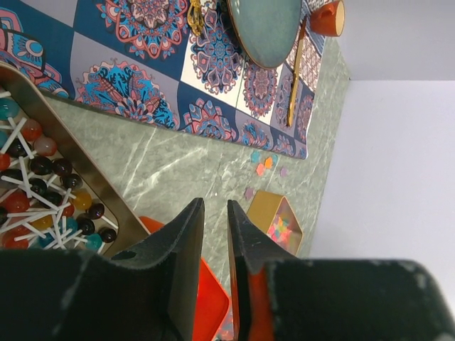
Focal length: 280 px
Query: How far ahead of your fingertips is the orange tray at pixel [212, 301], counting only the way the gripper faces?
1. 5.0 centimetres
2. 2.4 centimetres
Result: 2. 2.4 centimetres
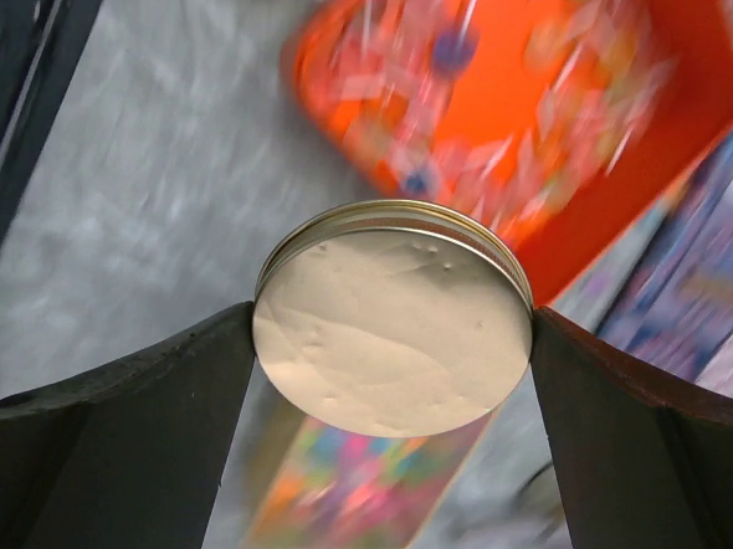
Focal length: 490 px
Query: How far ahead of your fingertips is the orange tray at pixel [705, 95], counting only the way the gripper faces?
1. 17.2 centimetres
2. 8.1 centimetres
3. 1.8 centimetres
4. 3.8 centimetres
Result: 1. 17.2 centimetres
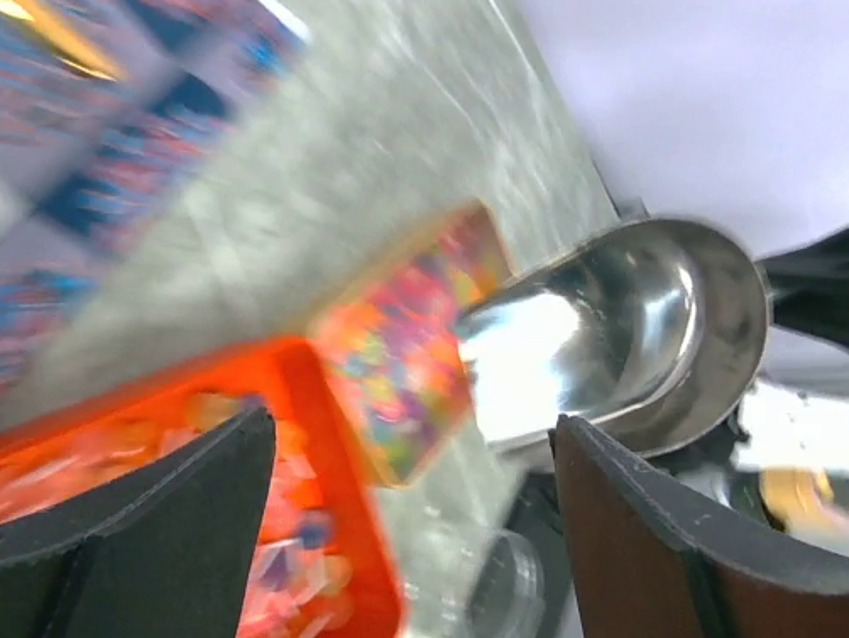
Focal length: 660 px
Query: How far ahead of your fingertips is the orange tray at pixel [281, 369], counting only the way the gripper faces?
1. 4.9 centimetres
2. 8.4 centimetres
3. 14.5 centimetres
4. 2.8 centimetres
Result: 3. 14.5 centimetres
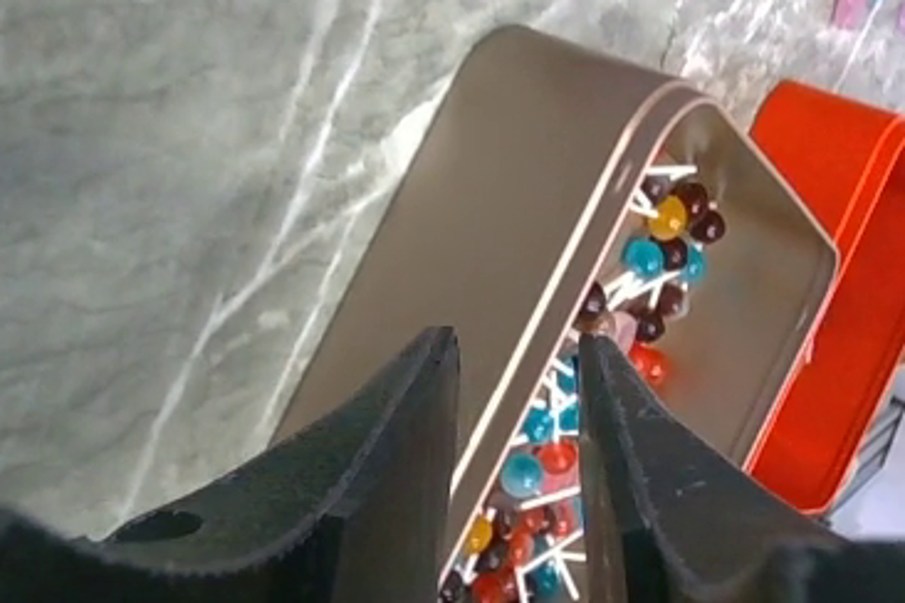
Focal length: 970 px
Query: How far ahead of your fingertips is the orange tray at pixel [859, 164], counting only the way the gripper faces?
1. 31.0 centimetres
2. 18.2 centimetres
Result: 2. 18.2 centimetres
